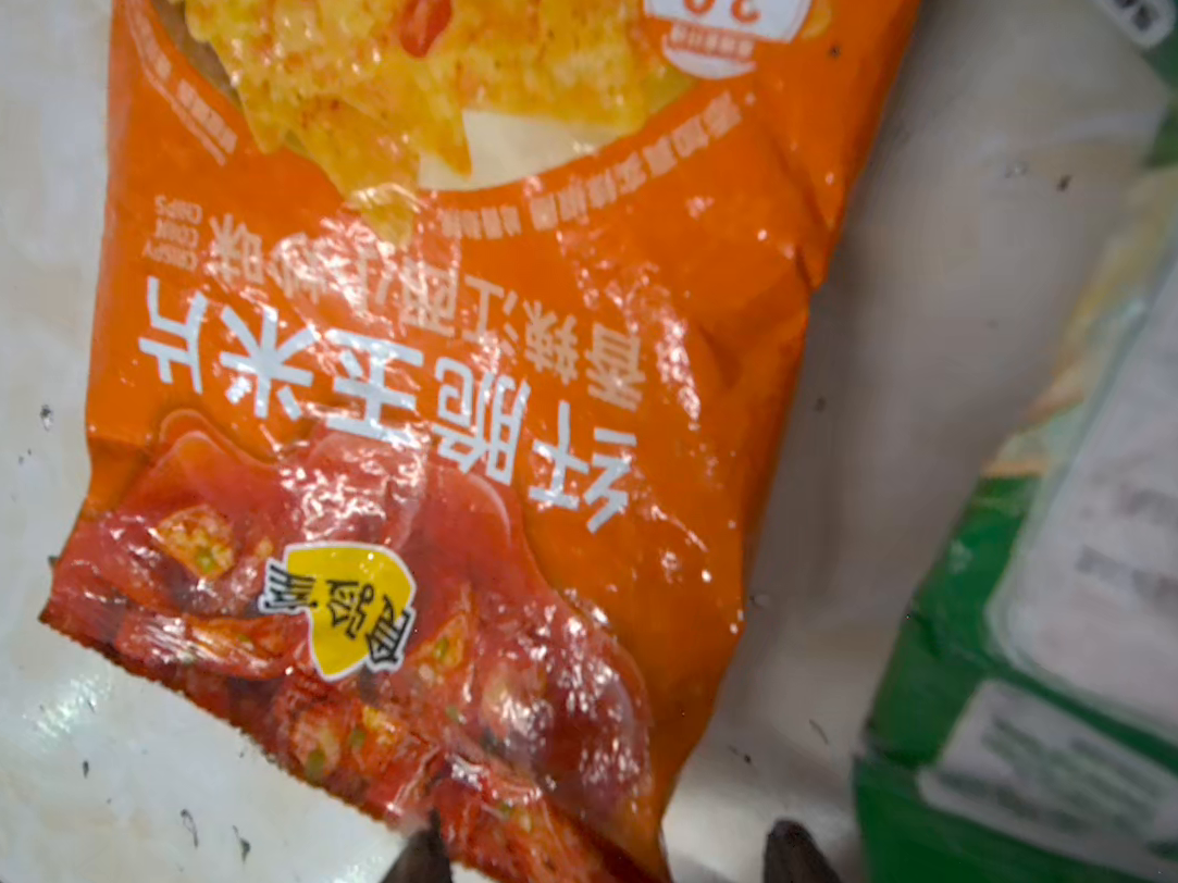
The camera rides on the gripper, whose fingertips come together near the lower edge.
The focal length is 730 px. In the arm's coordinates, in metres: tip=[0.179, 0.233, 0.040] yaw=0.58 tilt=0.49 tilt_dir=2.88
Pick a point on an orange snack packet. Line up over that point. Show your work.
Orange snack packet: at (505, 72)
Where the gripper would land: (608, 839)
Offset right in the image ≈ -0.012 m
Offset up in the image ≈ 0.094 m
Image right, in the arm's axes = (cos(yaw), sin(yaw)) = (cos(0.58), sin(0.58)) = (0.836, 0.548)
Image up, in the arm's axes = (-sin(yaw), cos(yaw)) = (-0.548, 0.836)
Move = offset right · image right + offset up · image up = -0.012 · (0.836, 0.548) + 0.094 · (-0.548, 0.836) = (-0.062, 0.072) m
Goal = tip + move = (0.179, 0.233) + (-0.062, 0.072) = (0.117, 0.305) m
Length of the move = √((-0.062)² + 0.072²) = 0.095 m
Already lined up (within 0.02 m)? 0.095 ≥ 0.02, so no
